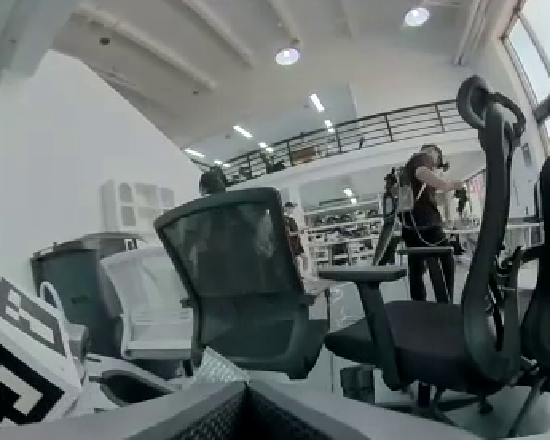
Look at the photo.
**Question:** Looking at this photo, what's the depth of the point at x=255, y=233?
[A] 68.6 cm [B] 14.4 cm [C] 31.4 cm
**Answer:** [A] 68.6 cm

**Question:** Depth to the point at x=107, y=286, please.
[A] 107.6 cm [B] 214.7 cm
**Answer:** [A] 107.6 cm

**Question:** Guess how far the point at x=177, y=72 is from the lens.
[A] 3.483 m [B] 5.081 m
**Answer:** [B] 5.081 m

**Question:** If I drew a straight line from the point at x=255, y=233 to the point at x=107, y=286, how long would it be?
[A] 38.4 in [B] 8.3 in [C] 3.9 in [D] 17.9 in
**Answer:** [A] 38.4 in

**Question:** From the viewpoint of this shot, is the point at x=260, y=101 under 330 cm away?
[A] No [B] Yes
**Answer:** [A] No

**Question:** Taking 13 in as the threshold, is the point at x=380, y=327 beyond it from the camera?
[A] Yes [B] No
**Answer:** [A] Yes

